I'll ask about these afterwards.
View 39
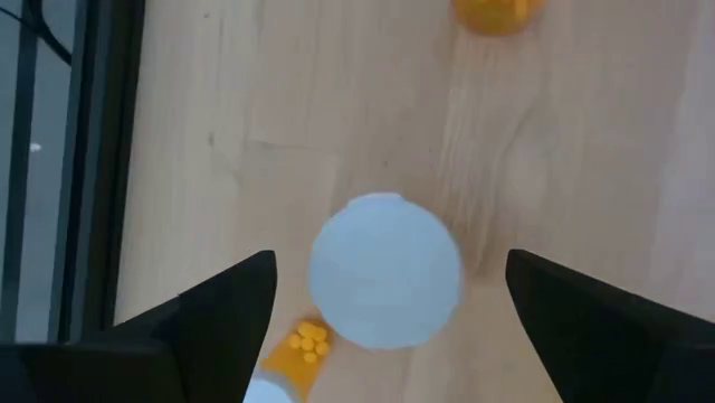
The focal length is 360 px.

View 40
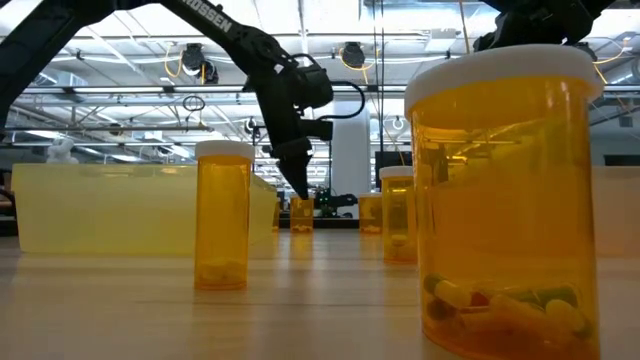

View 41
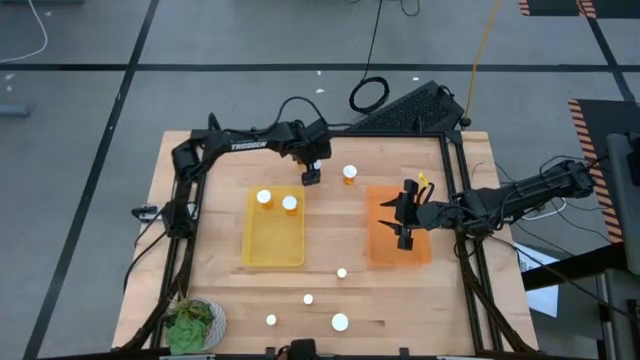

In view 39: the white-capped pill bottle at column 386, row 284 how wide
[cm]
4.4 centimeters.
